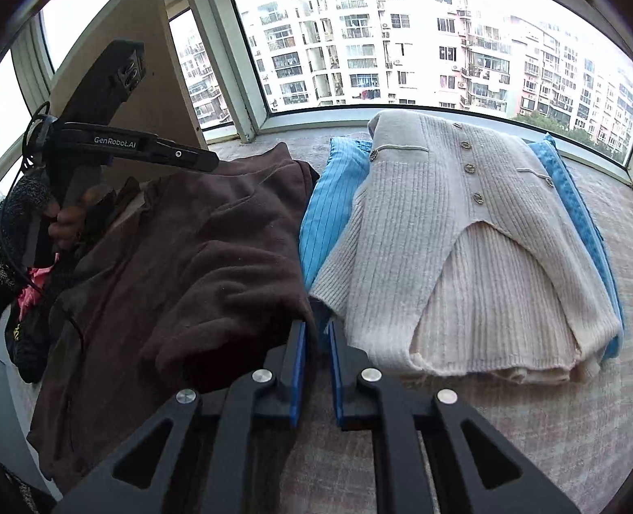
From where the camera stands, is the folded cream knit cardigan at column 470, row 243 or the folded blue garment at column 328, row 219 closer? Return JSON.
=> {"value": "folded cream knit cardigan"}
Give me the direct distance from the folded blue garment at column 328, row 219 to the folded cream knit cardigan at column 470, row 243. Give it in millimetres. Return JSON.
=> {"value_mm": 102}
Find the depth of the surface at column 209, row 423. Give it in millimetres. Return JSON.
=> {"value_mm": 59}
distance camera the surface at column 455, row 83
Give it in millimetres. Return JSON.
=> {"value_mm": 288}
